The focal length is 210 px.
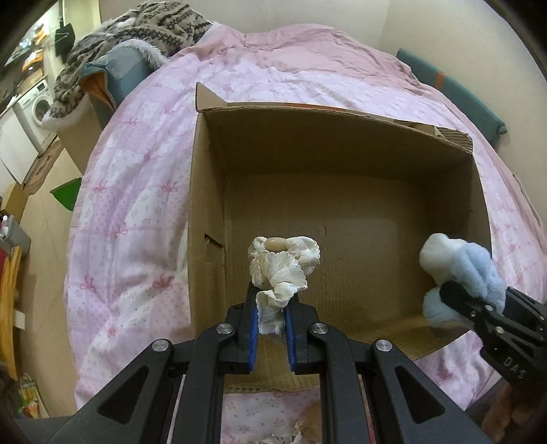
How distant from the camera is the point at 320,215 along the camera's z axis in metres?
0.219

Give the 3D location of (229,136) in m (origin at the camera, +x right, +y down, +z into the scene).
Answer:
(-0.032, -0.074, 0.148)

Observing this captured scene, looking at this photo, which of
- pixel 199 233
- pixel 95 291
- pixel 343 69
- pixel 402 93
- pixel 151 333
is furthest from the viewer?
pixel 343 69

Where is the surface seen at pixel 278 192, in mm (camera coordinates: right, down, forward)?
(8, -42, 221)

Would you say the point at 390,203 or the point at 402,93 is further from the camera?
the point at 402,93

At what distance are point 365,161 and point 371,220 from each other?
68mm

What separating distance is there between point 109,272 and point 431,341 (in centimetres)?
35.0

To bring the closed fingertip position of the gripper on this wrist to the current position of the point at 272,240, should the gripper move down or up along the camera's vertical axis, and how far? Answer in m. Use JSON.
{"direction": "up", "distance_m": 0.030}

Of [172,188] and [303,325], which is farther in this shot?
[172,188]

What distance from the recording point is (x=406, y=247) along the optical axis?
22.0 centimetres

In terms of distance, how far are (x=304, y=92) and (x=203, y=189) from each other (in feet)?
1.703

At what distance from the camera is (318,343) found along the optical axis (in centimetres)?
7.1

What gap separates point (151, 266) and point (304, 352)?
205 mm

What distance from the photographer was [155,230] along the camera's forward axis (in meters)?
0.225

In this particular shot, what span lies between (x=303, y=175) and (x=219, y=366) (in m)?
0.204

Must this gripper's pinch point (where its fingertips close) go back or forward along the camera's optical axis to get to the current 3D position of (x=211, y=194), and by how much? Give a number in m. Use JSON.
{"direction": "forward", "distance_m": 0.025}

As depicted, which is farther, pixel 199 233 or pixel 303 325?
pixel 199 233

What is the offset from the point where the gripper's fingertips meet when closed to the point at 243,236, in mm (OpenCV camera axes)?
(-28, -30, 80)

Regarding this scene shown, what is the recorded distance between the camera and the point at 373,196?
228 mm

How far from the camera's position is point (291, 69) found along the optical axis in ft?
2.097

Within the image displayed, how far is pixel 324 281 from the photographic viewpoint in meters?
0.206

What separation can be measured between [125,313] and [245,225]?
165 millimetres

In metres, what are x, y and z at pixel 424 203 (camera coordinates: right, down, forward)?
(0.211, -0.040, 0.233)

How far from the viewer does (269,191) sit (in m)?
0.220

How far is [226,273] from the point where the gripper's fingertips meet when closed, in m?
0.083

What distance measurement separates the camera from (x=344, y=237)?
0.217m

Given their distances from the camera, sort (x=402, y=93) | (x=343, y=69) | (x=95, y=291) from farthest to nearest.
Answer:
(x=343, y=69) > (x=402, y=93) > (x=95, y=291)
